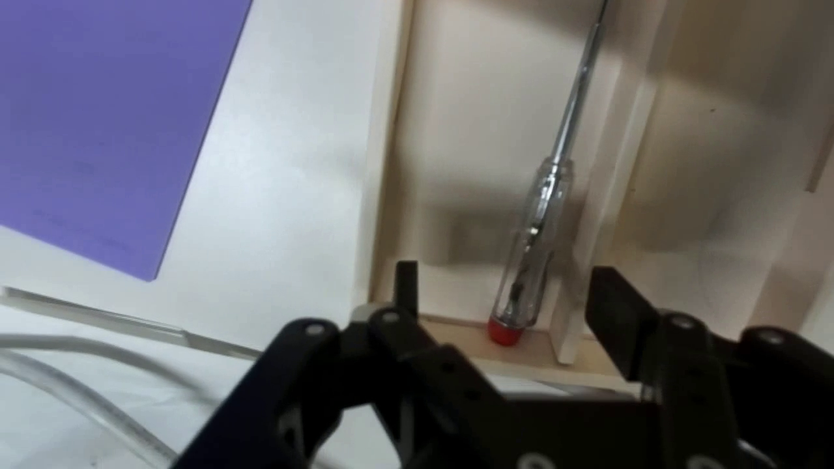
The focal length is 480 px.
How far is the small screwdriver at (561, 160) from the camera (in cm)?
19.1
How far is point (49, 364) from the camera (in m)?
0.210
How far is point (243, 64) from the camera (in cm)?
17.7
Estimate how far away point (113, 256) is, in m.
0.201
